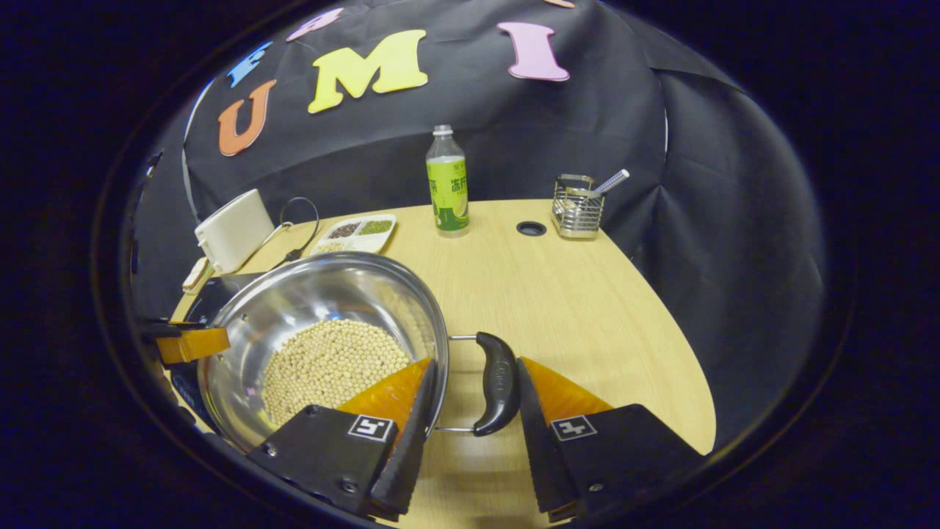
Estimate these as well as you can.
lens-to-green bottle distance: 12.2 in.
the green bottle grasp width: 2.3 in.
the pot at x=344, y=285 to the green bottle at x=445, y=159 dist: 9.5 in.
